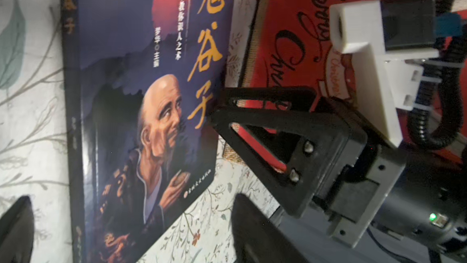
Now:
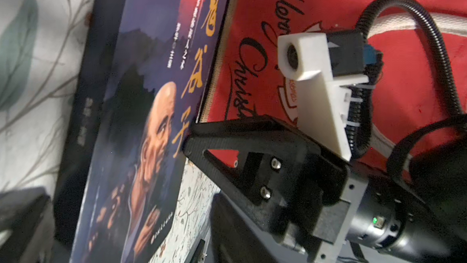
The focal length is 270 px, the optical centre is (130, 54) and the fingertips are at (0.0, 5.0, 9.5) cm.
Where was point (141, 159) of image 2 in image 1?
[143, 143]
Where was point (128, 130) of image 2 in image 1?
[116, 128]
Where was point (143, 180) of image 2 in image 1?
[152, 156]
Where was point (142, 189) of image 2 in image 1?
[154, 163]
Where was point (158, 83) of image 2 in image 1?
[145, 84]
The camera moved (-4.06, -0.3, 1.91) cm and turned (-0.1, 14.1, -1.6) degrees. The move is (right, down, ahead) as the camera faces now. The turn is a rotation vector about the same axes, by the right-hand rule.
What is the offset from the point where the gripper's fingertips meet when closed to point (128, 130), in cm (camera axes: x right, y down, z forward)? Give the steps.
Same point in image 1: (116, 128)
Lens distortion: small
With the camera's turn undone = (116, 128) rotated by (0.1, -14.1, 1.6) degrees = (45, 129)
Parallax in x = 45 - 128 = -83 px
Pixels from centre = 45 - 130 = -85 px
Depth = (focal length * move right - pixels from centre * move ahead) / parallax = (270 * (-4.06) - (-85) * 1.91) / (-83) = (-1096.2 - (-162.35)) / (-83) = -933.85 / (-83) = 11.3 cm
Right of the camera: about -0.1 cm
Down from the camera: about 3.0 cm
From the fingertips = (right, down, depth) - fingertips = (-0.1, 3.0, 11.3) - (0.0, 5.0, 9.5) = (-0.1, -2.0, 1.8) cm
Between the fingers? no
